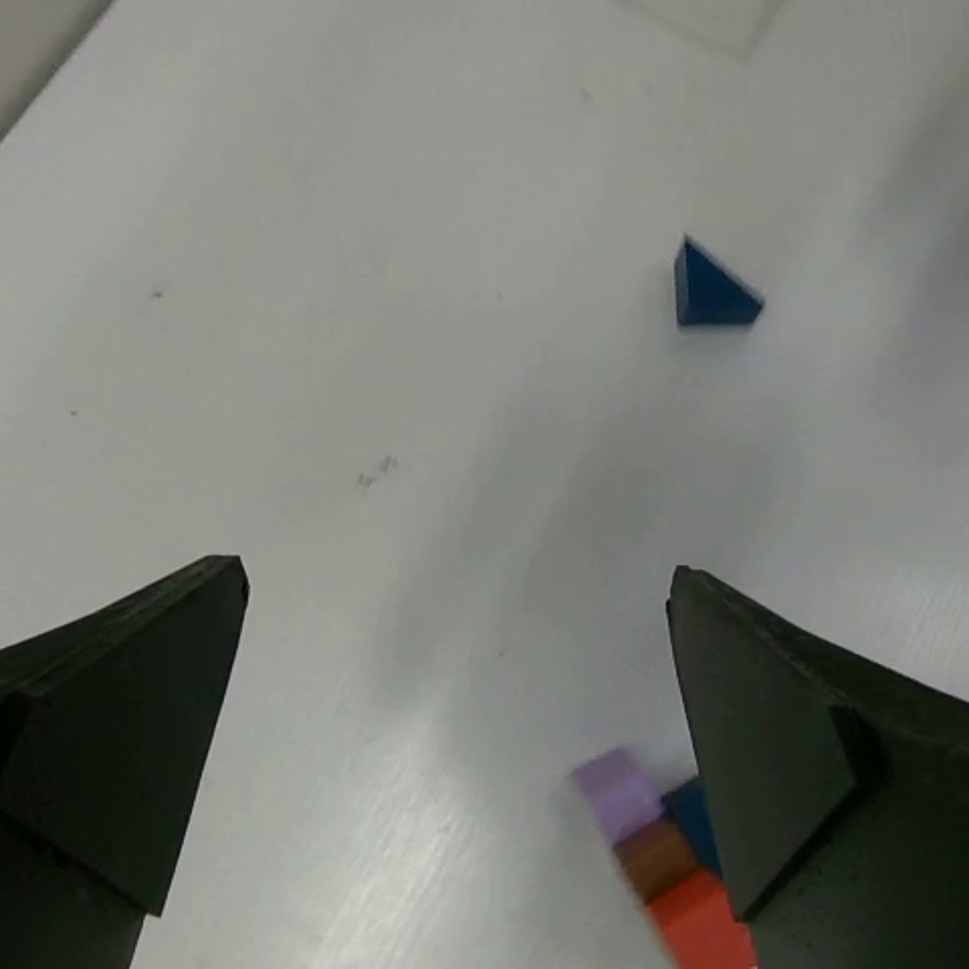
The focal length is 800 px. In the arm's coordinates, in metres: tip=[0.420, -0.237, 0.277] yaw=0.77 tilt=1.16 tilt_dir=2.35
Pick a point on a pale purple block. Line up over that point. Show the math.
Pale purple block: pixel (618, 792)
Spot straight below the gripper: (485, 668)
Offset right in the picture ≈ 0.062 m
Offset up in the picture ≈ -0.056 m
Picture right, in the arm's axes = (cos(yaw), sin(yaw)) = (cos(0.77), sin(0.77)) = (0.718, 0.696)
Picture up, in the arm's axes = (-sin(yaw), cos(yaw)) = (-0.696, 0.718)
Move = offset right · picture right + offset up · picture up = 0.062 · (0.718, 0.696) + (-0.056) · (-0.696, 0.718) = (0.083, 0.003) m
Target = tip + move = (0.420, -0.237) + (0.083, 0.003) = (0.503, -0.234) m
Length of the move = √(0.083² + 0.003²) = 0.083 m
Lined up before the move (within 0.02 m)? 0.083 ≥ 0.02, so no
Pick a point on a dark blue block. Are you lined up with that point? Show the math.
Dark blue block: pixel (687, 802)
Spot straight below the gripper: (485, 668)
Offset right in the picture ≈ 0.092 m
Offset up in the picture ≈ -0.060 m
Picture right, in the arm's axes = (cos(yaw), sin(yaw)) = (cos(0.77), sin(0.77)) = (0.718, 0.696)
Picture up, in the arm's axes = (-sin(yaw), cos(yaw)) = (-0.696, 0.718)
Move = offset right · picture right + offset up · picture up = 0.092 · (0.718, 0.696) + (-0.060) · (-0.696, 0.718) = (0.108, 0.021) m
Target = tip + move = (0.420, -0.237) + (0.108, 0.021) = (0.528, -0.216) m
Length of the move = √(0.108² + 0.021²) = 0.110 m
Lined up (within 0.02 m)? 0.110 ≥ 0.02, so no
